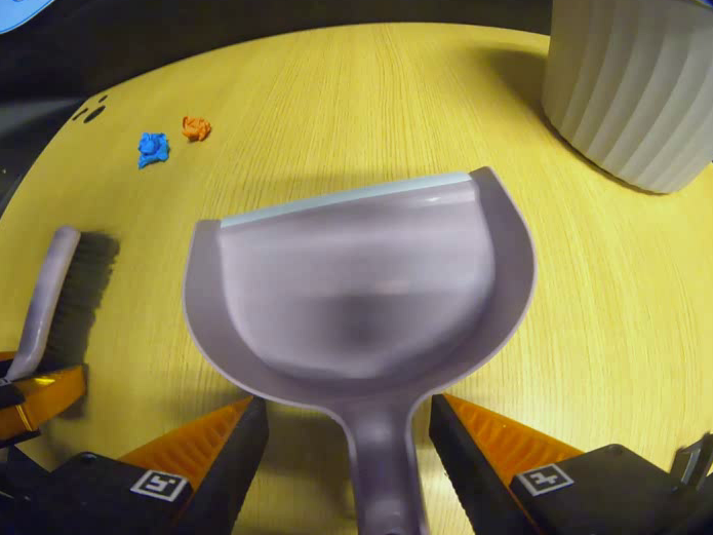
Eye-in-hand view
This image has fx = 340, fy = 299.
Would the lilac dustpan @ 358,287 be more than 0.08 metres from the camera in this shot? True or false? true
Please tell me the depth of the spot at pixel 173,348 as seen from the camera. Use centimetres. 18.9 centimetres
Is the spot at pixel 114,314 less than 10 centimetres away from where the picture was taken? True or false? false
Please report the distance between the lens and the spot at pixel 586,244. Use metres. 0.184 metres
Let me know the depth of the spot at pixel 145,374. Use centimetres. 18.2 centimetres
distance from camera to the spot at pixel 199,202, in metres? 0.243 metres
